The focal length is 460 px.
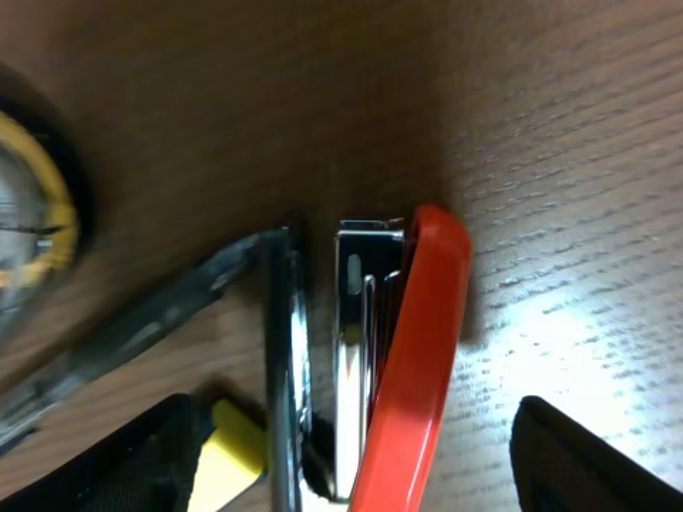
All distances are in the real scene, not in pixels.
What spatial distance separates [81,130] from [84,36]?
19 millimetres

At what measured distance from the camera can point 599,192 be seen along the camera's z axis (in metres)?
0.10

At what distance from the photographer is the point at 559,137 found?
0.305 ft

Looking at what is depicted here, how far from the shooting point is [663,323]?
0.345 ft

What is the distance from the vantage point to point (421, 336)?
0.288ft

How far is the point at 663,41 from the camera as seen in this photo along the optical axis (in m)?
0.09

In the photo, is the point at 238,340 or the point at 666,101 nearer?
the point at 666,101

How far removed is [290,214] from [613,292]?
75 mm

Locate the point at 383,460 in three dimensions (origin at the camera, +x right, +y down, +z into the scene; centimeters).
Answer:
(0.9, 4.3, 9.7)

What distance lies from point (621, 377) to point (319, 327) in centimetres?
7.5

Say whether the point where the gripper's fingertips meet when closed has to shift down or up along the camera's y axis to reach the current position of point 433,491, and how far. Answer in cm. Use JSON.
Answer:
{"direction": "down", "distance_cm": 3.1}

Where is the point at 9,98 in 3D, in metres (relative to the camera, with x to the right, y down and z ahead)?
(-0.070, -0.033, 0.098)

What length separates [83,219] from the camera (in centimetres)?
10.5

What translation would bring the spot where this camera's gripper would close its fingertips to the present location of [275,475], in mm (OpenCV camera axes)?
(-16, 17, 11)

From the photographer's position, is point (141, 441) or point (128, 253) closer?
point (141, 441)

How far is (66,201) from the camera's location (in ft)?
0.33

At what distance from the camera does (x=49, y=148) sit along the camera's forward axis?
98mm

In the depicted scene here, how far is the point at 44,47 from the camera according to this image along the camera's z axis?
94 millimetres

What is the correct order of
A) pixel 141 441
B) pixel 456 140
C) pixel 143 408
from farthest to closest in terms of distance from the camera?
pixel 143 408
pixel 456 140
pixel 141 441

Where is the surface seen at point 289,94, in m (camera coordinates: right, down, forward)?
(-0.011, -0.033, 0.094)

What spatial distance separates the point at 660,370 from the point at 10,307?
0.15m

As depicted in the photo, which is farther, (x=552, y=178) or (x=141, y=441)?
(x=552, y=178)

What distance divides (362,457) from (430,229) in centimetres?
5.2

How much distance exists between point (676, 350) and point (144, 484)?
117 millimetres

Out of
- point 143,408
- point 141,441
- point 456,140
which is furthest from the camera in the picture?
point 143,408

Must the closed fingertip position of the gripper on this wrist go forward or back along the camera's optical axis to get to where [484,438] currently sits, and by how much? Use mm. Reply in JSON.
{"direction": "forward", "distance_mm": 24}

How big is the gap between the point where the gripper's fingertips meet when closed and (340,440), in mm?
9
